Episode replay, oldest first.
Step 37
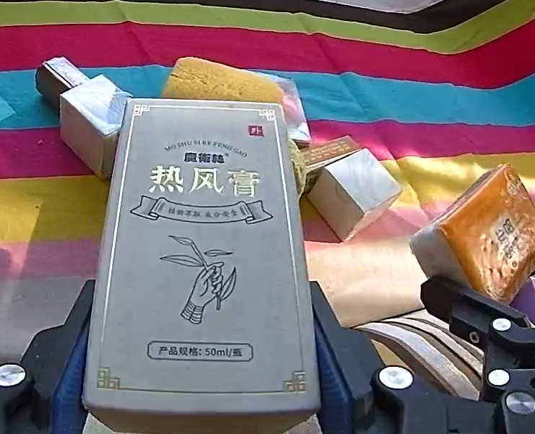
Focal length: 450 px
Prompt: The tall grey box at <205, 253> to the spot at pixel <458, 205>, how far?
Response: 123 mm

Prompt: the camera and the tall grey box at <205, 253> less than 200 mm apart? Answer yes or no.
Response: Yes

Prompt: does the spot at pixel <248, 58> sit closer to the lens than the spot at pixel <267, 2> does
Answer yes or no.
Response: Yes

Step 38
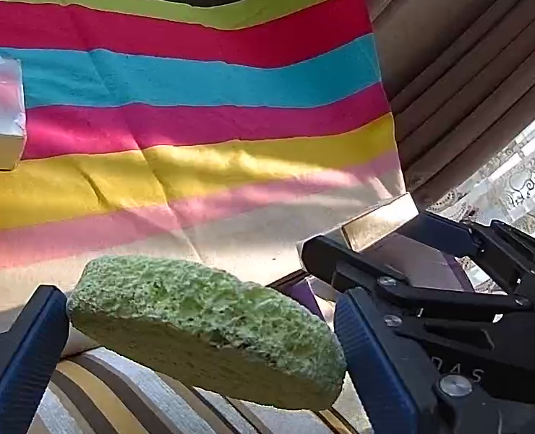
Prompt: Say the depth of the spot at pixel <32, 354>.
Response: 86 mm

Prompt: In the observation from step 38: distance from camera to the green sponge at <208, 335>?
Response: 93 mm

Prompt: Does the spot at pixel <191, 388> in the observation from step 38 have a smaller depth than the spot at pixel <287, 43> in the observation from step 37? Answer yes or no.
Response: Yes

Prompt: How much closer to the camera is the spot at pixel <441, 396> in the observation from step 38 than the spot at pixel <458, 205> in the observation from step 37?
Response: 102 mm

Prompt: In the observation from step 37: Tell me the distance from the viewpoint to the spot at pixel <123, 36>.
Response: 337 mm

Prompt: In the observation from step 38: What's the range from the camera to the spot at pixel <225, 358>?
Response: 99 mm

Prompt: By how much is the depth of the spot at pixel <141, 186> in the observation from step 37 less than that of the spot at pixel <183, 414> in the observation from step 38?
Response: 53 mm

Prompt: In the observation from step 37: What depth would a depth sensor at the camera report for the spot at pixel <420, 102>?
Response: 424 mm

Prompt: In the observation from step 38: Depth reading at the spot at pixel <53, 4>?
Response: 331 mm

